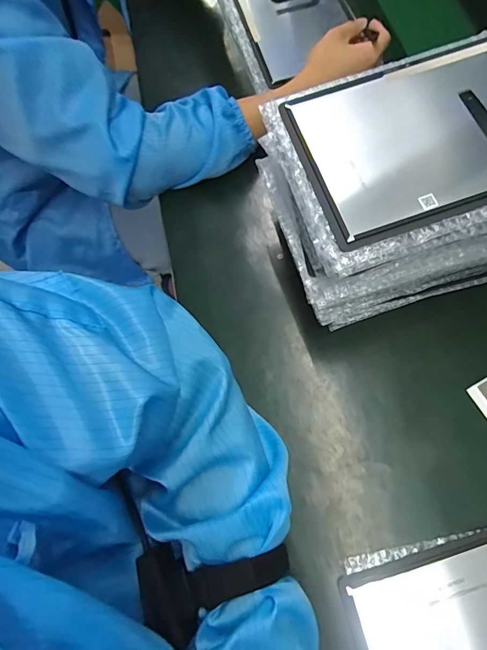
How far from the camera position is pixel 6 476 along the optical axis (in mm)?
198

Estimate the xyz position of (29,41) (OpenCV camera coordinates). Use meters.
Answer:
(-0.180, -0.243, 0.374)

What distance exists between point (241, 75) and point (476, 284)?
0.41 m

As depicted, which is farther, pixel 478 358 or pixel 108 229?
pixel 108 229

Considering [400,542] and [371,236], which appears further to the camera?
[400,542]

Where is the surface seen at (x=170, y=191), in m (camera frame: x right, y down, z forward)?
(-0.084, -0.159, 0.505)

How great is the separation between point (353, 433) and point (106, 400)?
0.803 feet

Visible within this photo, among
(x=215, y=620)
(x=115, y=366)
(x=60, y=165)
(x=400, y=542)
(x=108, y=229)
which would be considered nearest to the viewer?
(x=115, y=366)

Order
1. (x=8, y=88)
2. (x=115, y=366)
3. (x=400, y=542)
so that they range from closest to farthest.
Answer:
(x=115, y=366) → (x=400, y=542) → (x=8, y=88)

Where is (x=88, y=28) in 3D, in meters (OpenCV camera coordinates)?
(-0.196, -0.383, 0.557)

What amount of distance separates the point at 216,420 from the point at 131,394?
0.235ft

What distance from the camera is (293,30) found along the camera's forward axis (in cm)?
61.9

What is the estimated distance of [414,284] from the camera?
1.294 feet

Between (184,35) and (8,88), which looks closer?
(8,88)

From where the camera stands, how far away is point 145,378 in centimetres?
25.2

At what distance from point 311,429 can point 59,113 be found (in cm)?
38.9

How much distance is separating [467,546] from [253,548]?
196 mm

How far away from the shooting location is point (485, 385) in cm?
38.8

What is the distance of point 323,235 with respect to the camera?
318 millimetres

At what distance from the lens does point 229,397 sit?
0.994 ft

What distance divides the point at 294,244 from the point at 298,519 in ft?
0.82

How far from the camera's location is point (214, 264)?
472mm

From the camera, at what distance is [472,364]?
396 millimetres
